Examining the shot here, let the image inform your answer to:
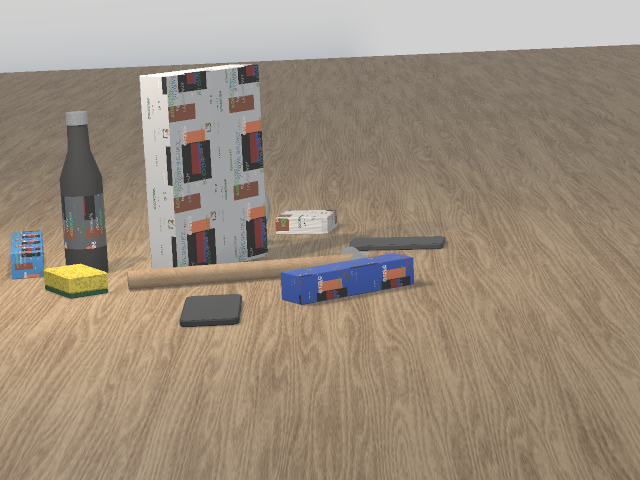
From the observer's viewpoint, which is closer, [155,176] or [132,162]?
[155,176]

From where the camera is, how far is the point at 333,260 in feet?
7.61

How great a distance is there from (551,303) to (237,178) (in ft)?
1.83

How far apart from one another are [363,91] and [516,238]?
8.973ft

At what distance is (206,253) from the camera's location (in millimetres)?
2385

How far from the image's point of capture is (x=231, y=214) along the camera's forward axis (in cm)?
242.2

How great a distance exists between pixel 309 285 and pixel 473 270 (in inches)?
11.08

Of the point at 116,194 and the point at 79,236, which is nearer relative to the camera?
the point at 79,236

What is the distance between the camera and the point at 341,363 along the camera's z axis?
1.83 meters

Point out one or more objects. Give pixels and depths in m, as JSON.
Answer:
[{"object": "bottle", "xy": [82, 199], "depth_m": 2.374}, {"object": "box", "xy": [27, 255], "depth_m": 2.396}]

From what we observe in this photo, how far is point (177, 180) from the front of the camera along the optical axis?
7.637 ft

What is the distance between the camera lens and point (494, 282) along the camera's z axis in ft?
7.29

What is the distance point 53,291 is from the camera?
2288 mm

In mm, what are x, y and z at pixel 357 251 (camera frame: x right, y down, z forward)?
(52, 16, 2346)

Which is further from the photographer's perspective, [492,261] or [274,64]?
[274,64]

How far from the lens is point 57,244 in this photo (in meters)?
2.68

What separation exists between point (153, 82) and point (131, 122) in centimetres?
229.9

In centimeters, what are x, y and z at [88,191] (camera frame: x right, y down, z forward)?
(-32.5, -6.8, 237.5)
